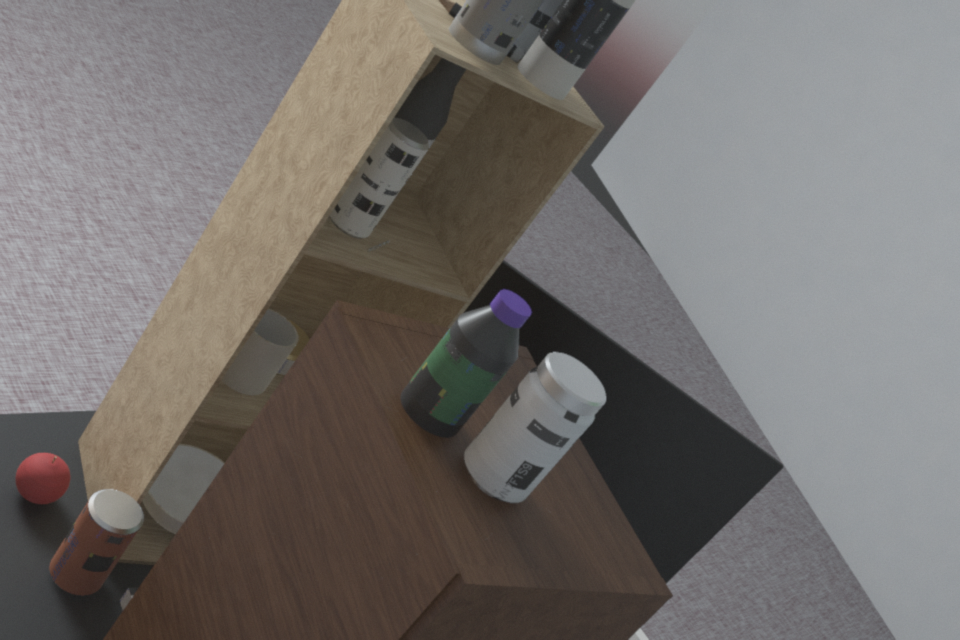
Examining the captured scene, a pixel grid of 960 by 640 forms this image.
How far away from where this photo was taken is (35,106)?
3720 millimetres

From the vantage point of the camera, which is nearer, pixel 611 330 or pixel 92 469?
pixel 92 469

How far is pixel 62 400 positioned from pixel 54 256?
0.586 meters

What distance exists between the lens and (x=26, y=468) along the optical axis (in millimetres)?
1361

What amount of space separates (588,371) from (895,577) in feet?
13.499

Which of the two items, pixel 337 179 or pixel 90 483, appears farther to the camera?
pixel 90 483

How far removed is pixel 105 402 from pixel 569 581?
83.1cm

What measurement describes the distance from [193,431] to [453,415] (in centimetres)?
78.5

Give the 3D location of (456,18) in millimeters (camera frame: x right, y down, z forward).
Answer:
(-24, -302, 1123)

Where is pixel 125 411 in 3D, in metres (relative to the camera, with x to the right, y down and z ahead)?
(-0.446, 0.115, 1.412)

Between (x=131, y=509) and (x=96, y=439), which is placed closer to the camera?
(x=131, y=509)

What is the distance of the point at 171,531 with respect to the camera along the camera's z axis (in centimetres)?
144.5

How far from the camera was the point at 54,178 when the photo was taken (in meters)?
3.468

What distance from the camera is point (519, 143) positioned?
1.294 metres

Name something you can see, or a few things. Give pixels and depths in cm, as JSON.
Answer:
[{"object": "can", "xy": [380, 179], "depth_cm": 120.6}, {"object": "jar", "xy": [534, 428], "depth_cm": 84.8}]

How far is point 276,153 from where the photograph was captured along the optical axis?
1250mm

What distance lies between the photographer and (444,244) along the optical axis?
1362mm

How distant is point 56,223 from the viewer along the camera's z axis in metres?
3.299
